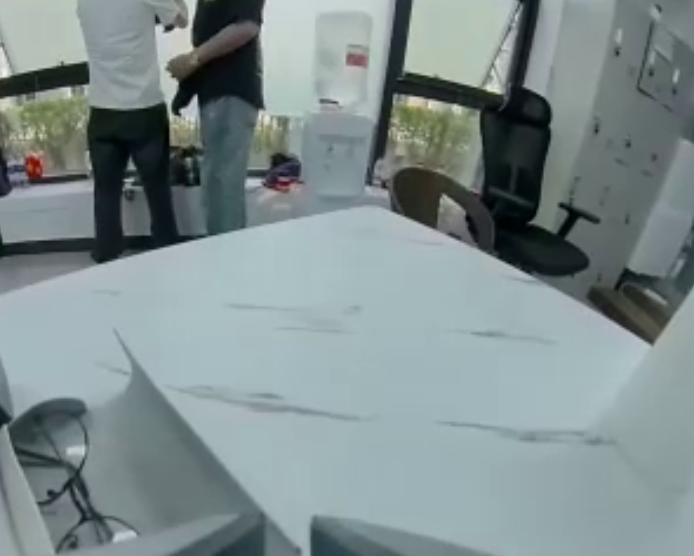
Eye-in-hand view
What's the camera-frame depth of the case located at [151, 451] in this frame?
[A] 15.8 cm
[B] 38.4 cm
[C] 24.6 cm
[A] 15.8 cm
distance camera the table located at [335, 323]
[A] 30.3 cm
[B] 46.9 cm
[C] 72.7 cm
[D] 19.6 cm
[A] 30.3 cm
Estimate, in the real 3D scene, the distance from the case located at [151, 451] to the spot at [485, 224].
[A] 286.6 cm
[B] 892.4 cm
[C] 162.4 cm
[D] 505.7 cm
[C] 162.4 cm
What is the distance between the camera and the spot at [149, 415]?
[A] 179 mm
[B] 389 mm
[A] 179 mm
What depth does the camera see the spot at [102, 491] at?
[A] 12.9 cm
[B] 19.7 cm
[A] 12.9 cm
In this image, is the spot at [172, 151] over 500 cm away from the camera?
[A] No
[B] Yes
[A] No
